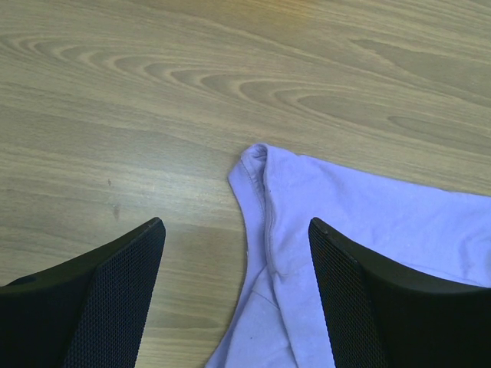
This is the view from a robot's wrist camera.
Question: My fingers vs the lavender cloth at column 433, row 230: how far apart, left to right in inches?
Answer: Should be 7 in right.

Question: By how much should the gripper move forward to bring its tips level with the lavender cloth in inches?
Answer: 3 in along the approach axis.

